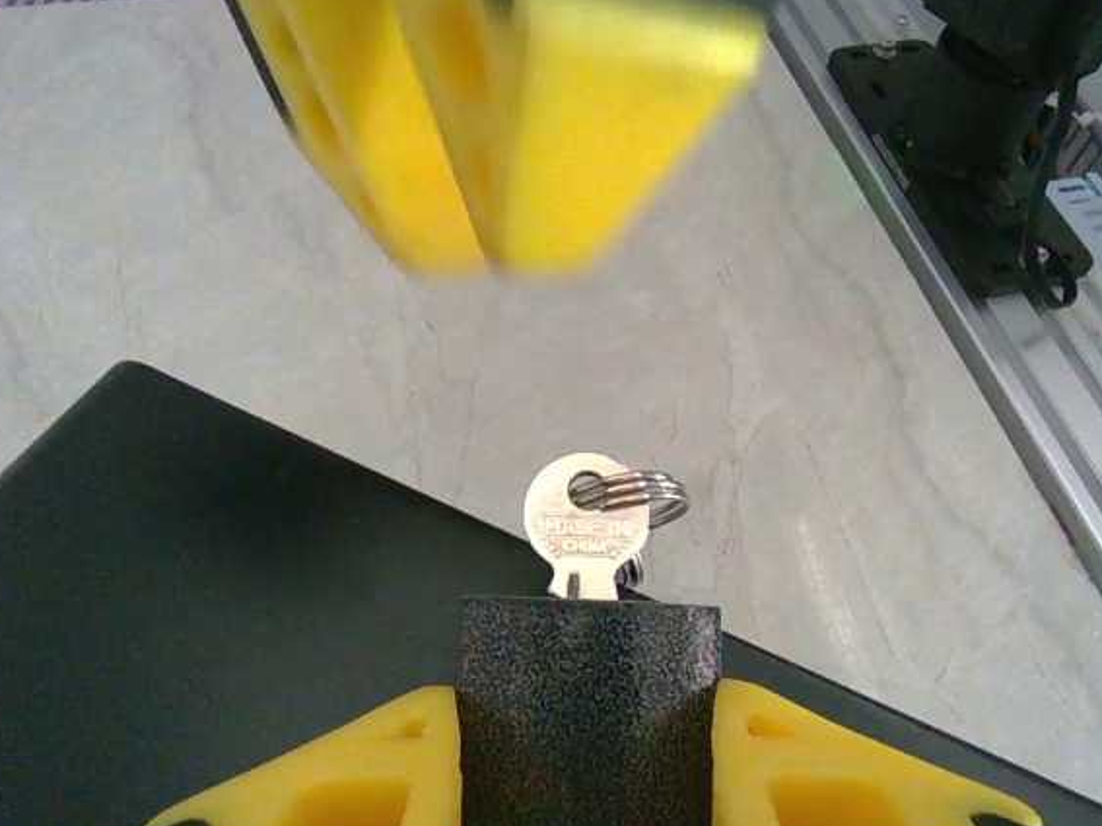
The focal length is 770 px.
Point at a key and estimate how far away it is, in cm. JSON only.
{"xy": [585, 543], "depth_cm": 9.7}
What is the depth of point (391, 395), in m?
0.341
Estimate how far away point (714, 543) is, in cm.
31.2
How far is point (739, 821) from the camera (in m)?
0.063
